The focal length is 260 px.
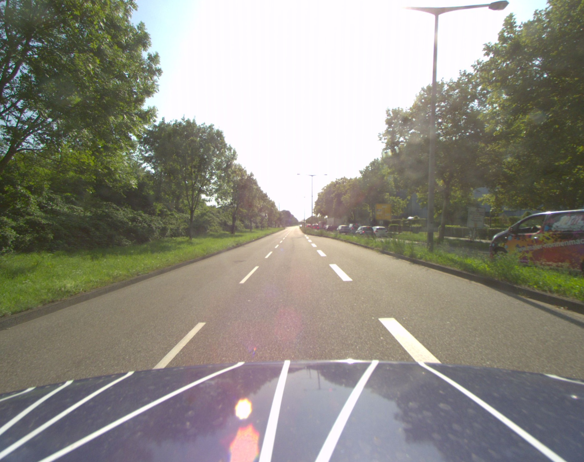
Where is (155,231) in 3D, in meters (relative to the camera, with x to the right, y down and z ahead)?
(-10.24, 0.05, 19.34)

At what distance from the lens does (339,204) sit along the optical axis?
66552mm

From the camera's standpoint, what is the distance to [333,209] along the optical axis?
7875 centimetres

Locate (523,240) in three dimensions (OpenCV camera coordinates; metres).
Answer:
(7.37, 0.31, 8.42)

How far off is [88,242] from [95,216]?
181 inches

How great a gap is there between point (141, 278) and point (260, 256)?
7389 mm

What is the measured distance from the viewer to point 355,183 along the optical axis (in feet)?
158

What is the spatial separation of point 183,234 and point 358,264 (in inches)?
761

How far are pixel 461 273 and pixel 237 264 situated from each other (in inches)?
333

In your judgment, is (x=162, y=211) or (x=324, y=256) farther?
(x=162, y=211)

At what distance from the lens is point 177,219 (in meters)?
28.8

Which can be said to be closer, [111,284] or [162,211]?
[111,284]

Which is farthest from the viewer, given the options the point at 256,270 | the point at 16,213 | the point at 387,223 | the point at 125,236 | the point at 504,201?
the point at 387,223

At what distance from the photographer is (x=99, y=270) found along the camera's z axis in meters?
9.09

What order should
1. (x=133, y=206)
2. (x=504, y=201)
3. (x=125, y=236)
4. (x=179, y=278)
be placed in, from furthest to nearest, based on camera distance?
(x=504, y=201)
(x=133, y=206)
(x=125, y=236)
(x=179, y=278)

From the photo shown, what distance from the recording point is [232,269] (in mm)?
10475

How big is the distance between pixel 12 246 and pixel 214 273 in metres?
8.06

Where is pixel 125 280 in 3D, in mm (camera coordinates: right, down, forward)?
(-5030, 1469, 7752)

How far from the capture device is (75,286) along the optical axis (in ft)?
20.7

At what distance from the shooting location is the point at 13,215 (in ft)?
38.9

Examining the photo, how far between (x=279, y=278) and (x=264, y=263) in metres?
3.72

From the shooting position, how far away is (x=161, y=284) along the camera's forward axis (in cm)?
781

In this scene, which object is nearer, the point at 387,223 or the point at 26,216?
the point at 26,216
